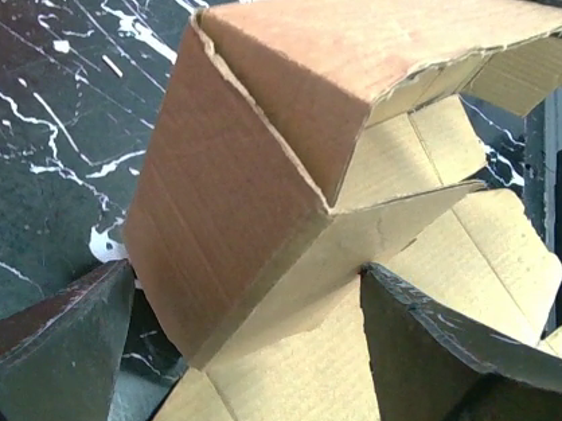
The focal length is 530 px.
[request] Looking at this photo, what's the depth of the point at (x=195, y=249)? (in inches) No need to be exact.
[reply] ~5 in
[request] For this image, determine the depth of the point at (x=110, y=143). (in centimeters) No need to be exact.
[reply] ~20 cm
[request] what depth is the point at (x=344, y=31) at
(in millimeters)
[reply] ~112 mm
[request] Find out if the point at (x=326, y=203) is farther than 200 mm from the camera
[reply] no
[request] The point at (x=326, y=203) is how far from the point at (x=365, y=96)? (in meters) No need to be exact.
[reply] ~0.02 m
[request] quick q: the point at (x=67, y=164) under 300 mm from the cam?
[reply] yes
